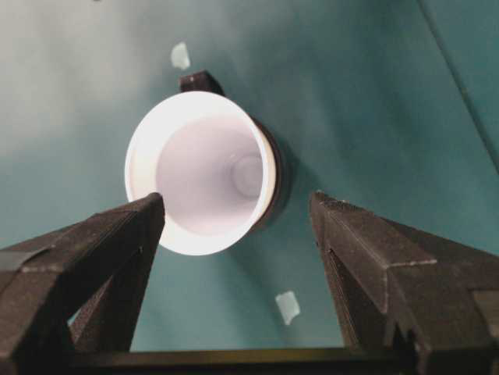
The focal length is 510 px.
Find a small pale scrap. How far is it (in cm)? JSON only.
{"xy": [286, 301], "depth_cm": 33.0}
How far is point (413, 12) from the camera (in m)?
0.32
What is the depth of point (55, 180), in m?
0.37
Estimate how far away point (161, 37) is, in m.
0.36
